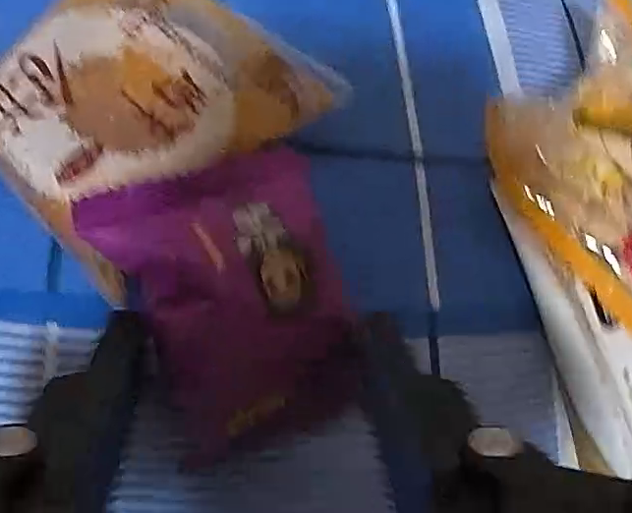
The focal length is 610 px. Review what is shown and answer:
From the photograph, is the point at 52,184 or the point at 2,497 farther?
the point at 52,184

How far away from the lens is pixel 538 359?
0.522 feet

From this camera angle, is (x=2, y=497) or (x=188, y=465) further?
(x=188, y=465)

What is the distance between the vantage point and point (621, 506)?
0.076 meters

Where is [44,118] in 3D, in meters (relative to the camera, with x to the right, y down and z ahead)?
(-0.058, -0.028, 0.117)

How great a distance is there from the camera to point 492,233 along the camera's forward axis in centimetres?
16.8

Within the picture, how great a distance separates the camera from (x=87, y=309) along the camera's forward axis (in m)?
0.132

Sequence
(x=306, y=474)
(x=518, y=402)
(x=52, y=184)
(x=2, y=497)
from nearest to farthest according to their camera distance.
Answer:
(x=2, y=497) → (x=52, y=184) → (x=306, y=474) → (x=518, y=402)

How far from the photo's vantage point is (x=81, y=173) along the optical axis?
11.5 centimetres

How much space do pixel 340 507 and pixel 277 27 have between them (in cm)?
13.4

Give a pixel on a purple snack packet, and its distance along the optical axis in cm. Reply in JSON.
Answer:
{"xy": [240, 295], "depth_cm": 11.8}

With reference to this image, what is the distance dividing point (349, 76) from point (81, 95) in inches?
3.21

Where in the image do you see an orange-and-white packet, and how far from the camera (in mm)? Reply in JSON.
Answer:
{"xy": [127, 93], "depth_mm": 124}

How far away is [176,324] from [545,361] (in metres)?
0.103

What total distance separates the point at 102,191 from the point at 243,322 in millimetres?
39

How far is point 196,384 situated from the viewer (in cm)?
11.8

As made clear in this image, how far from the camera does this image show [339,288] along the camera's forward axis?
0.130 m

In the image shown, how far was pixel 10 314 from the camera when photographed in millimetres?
126

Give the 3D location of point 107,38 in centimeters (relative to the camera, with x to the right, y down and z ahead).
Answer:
(-4.8, -5.0, 12.7)
